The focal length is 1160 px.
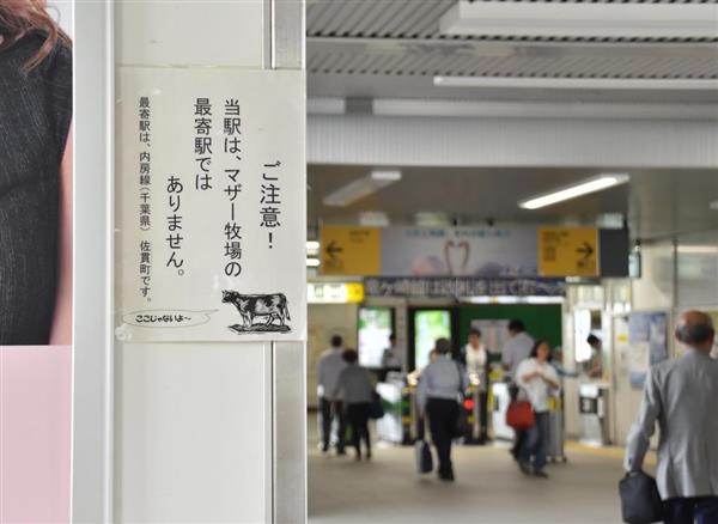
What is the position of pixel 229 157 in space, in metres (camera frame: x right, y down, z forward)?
(-0.28, -0.22, 2.46)

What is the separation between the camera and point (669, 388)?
5352 mm

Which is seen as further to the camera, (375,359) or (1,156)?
(375,359)

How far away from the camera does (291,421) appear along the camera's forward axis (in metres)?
2.42

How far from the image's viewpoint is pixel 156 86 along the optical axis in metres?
2.47

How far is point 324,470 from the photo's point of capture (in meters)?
14.3

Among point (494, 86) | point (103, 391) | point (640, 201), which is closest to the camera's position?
point (103, 391)

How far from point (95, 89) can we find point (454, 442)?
52.6ft

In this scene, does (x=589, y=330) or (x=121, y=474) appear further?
(x=589, y=330)

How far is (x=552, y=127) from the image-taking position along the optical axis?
30.8ft

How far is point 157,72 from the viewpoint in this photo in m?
2.47

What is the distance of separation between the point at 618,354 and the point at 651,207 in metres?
4.81

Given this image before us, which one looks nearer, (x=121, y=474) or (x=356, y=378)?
(x=121, y=474)

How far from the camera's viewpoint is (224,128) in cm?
247

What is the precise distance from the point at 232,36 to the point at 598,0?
4.30 metres

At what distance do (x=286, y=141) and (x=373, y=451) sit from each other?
14795 mm

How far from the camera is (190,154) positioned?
246 centimetres

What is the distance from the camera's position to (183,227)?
8.01 ft

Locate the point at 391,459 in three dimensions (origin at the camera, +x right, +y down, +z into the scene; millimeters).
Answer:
(444, 2670, 15641)

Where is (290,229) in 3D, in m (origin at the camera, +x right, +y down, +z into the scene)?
(-0.15, -0.07, 2.46)

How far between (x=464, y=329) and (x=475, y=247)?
1015 centimetres

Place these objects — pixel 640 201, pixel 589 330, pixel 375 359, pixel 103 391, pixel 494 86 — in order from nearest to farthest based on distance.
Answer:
pixel 103 391 → pixel 494 86 → pixel 640 201 → pixel 589 330 → pixel 375 359

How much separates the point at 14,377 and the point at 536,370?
1188 centimetres
